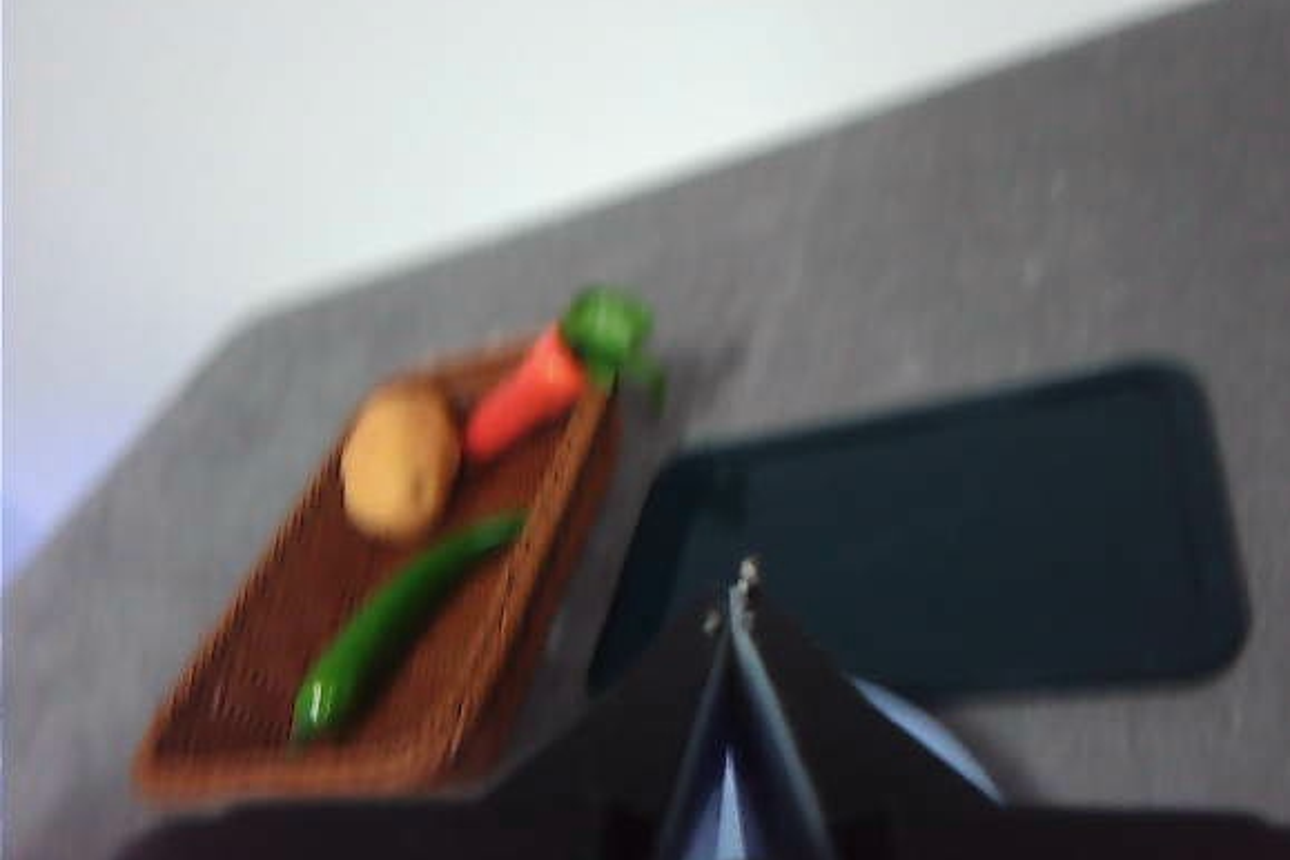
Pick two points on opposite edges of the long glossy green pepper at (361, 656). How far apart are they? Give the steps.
Actual size ≈ 14.1 cm
Edge pixels: (292, 734), (487, 517)
Apparent size = √((487 − 292)² + (734 − 517)²) = 292 px
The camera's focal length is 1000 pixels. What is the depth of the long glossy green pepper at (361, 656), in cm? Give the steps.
Distance = focal length × actual size ÷ apparent size = 1000 × 14.1 ÷ 292 = 48.3 cm
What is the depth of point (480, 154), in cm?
86.2
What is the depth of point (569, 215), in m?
0.873
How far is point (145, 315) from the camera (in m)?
1.073
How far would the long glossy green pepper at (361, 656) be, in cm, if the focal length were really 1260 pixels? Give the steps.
Distance = focal length × actual size ÷ apparent size = 1260 × 14.1 ÷ 292 = 60.8 cm
